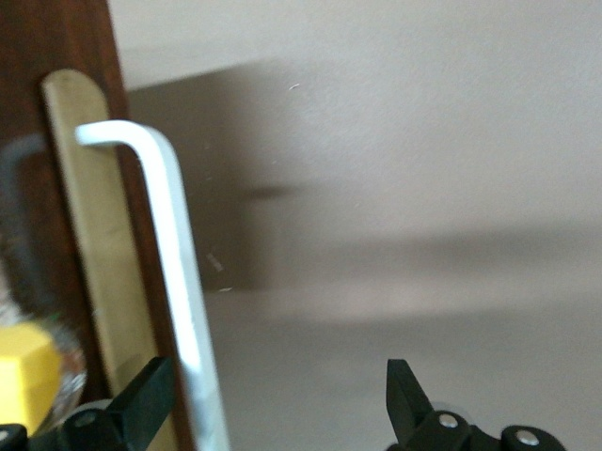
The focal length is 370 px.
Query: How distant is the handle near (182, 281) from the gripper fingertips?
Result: about 0.063 metres
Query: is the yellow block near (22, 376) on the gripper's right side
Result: no
